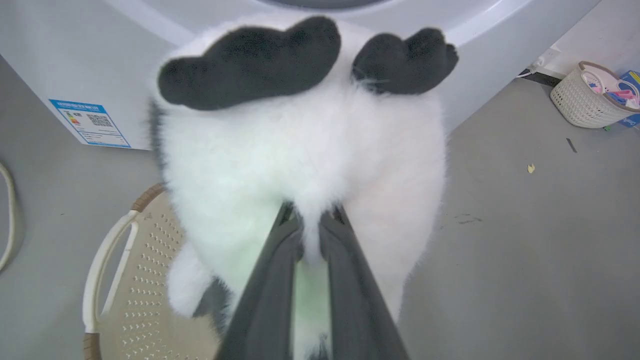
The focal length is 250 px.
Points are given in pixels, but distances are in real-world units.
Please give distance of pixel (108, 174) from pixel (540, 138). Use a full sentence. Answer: A string stretched from pixel (108, 174) to pixel (540, 138) would measure 1.210 metres.
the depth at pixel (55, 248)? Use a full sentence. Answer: In this image, the depth of pixel (55, 248) is roughly 0.352 metres.
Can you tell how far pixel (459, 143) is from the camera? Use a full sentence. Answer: In this image, the depth of pixel (459, 143) is roughly 0.688 metres.
